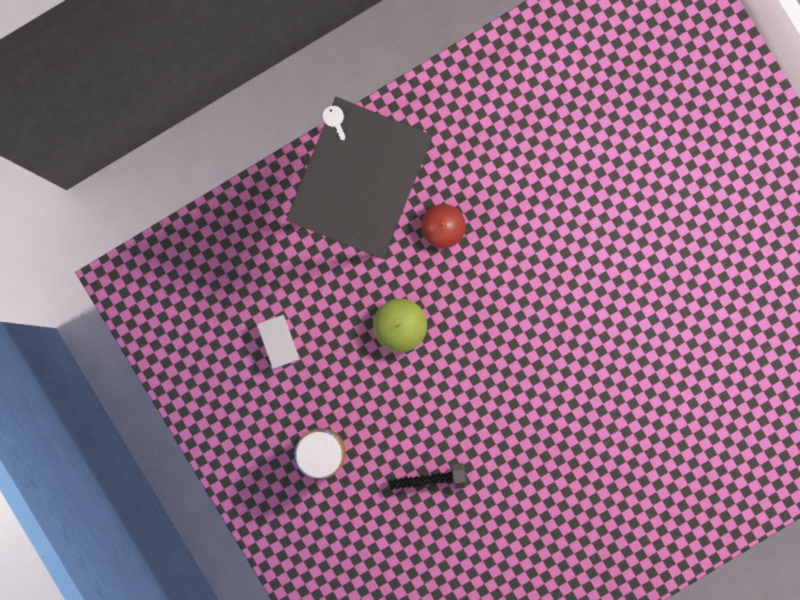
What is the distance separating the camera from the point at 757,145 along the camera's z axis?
3.27m

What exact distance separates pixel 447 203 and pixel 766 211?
0.46m

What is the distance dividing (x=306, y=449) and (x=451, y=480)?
0.760ft

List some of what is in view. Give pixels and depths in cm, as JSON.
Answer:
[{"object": "key", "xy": [334, 119], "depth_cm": 300.0}, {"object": "block", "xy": [278, 341], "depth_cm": 323.0}]

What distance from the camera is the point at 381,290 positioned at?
3.27 m

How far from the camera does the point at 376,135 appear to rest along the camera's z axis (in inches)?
118.19

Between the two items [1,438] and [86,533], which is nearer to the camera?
[1,438]

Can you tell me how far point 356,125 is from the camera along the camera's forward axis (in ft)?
9.85

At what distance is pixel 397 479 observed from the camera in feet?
10.62

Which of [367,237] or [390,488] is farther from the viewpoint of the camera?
[390,488]

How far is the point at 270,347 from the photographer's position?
323.0cm

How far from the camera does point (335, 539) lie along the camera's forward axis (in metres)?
3.25

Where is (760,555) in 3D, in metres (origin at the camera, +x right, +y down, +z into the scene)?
(0.628, 0.445, 3.921)

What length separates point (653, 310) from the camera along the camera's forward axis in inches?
128.42

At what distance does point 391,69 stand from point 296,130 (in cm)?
19.8

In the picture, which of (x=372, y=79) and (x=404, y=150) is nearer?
(x=404, y=150)

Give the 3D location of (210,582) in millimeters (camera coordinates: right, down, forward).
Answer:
(-331, 493, 3925)

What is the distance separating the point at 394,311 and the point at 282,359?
0.584 feet
